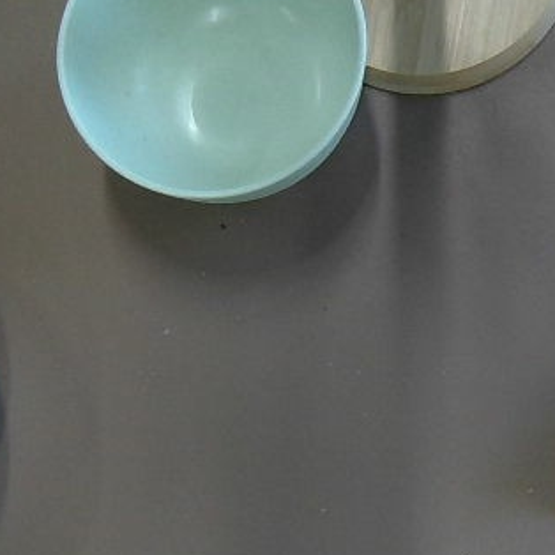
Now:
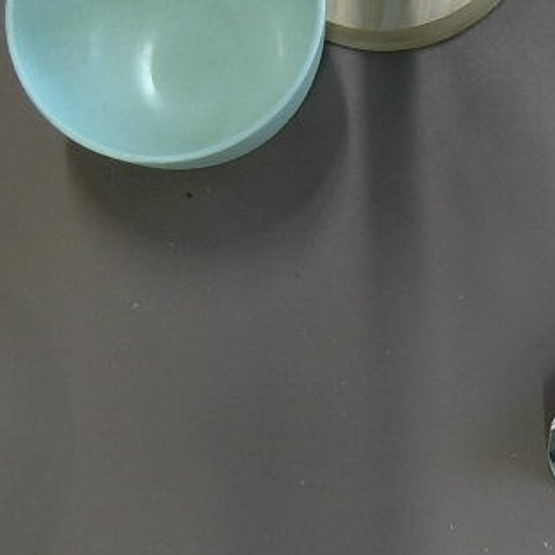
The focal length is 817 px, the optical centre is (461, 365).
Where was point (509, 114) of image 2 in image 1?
[536, 159]
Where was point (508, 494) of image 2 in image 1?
[523, 528]
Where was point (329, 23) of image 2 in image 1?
[368, 67]
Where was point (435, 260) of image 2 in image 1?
[460, 298]
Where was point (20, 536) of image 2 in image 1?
[44, 553]
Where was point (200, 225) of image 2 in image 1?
[233, 256]
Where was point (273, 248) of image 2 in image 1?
[302, 280]
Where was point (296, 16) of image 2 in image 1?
[334, 60]
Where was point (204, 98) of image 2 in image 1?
[241, 133]
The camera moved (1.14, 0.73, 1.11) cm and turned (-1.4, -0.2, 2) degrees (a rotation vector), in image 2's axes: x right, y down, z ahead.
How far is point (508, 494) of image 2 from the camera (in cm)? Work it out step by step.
In image 1: (523, 528)
Lens distortion: small
With the camera's turn undone = (523, 528) rotated by (1.4, 0.2, -2) degrees = (531, 505)
Parallax in x = 531 − 508 = 23 px
Pixels from centre = 531 − 461 = 70 px
Depth = (focal length × move right − pixels from centre × move ahead) / parallax = (817 × 1.14 − 70 × 1.11) / 23 = (931.38 − 77.7) / 23 = 853.68 / 23 = 37.1 cm
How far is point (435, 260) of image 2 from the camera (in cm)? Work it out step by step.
In image 1: (460, 298)
Lens distortion: small
With the camera's turn undone = (460, 298) rotated by (1.4, 0.2, -2) degrees = (460, 278)
Parallax in x = 460 − 435 = 25 px
Pixels from centre = 460 − 461 = -1 px
Depth = (focal length × move right − pixels from centre × move ahead) / parallax = (817 × 1.14 − (-1) × 1.11) / 25 = (931.38 − (-1.11)) / 25 = 932.49 / 25 = 37.3 cm
